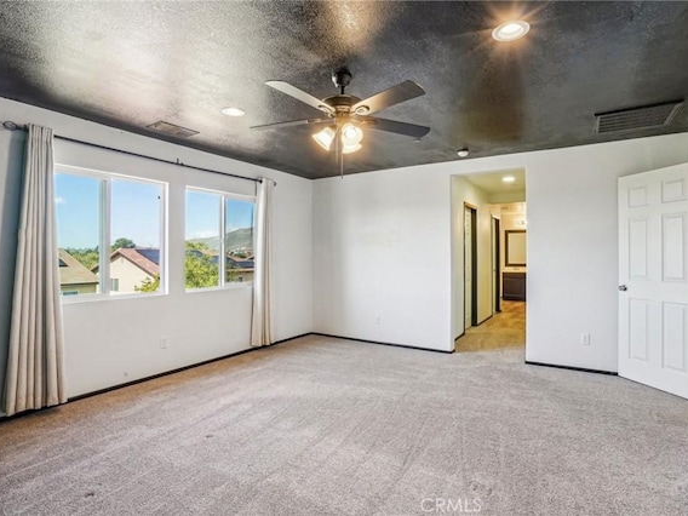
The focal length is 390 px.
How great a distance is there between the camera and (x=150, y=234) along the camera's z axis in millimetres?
4332

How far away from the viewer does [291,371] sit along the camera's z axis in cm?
442

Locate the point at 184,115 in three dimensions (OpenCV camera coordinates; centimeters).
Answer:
(-140, -125, 348)

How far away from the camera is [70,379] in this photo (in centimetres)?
357

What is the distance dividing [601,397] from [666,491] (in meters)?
1.49

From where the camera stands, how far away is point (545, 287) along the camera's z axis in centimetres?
459

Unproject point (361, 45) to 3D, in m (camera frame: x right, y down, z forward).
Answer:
(0.10, -1.23, 2.26)

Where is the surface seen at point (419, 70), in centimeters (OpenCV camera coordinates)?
(50, -124, 257)

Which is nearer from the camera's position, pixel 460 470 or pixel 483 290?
pixel 460 470

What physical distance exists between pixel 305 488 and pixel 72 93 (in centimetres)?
327

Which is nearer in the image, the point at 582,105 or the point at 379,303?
the point at 582,105

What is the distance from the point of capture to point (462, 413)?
3198 mm

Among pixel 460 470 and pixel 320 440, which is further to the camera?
pixel 320 440

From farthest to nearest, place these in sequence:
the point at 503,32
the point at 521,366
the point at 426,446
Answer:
the point at 521,366 → the point at 426,446 → the point at 503,32

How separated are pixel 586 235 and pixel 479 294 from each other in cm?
287

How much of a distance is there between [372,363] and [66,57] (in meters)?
3.95

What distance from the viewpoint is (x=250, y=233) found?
18.0 ft

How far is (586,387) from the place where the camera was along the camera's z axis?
3.79m

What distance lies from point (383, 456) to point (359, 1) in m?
2.62

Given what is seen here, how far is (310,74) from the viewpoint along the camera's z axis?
2.61 meters

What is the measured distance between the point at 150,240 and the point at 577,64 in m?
4.19

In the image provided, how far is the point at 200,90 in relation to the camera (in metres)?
2.93

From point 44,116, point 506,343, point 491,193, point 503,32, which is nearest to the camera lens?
point 503,32
